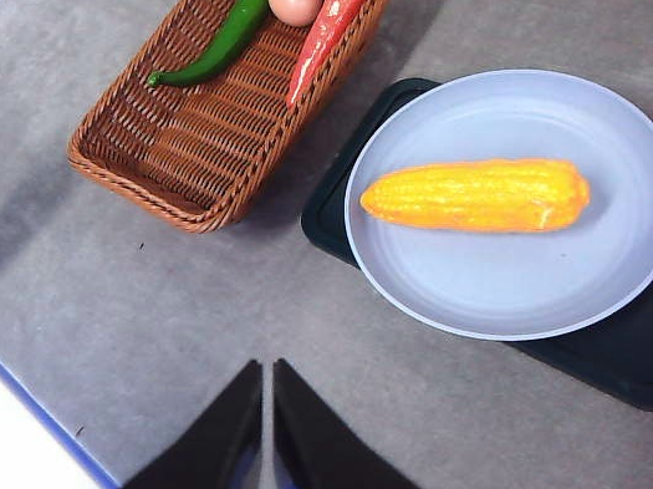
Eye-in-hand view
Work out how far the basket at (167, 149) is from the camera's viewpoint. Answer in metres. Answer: 0.519 metres.
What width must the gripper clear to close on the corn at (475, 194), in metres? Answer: 0.043 metres.
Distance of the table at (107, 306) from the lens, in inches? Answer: 18.6 inches.
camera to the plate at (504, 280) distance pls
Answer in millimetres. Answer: 358 millimetres.
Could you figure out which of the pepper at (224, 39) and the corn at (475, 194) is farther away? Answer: The pepper.
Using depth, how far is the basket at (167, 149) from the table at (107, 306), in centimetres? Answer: 15.3 centimetres.
